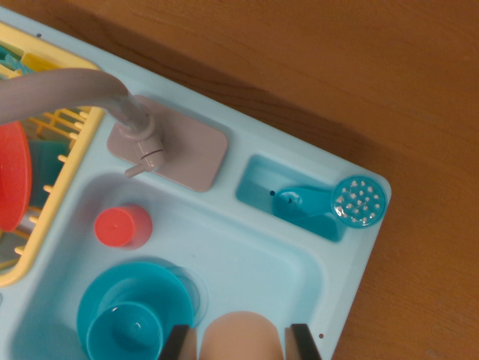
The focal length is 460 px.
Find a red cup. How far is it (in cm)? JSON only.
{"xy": [122, 226], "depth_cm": 35.8}
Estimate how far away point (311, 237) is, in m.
0.358
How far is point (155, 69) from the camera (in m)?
0.462
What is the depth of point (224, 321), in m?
0.167
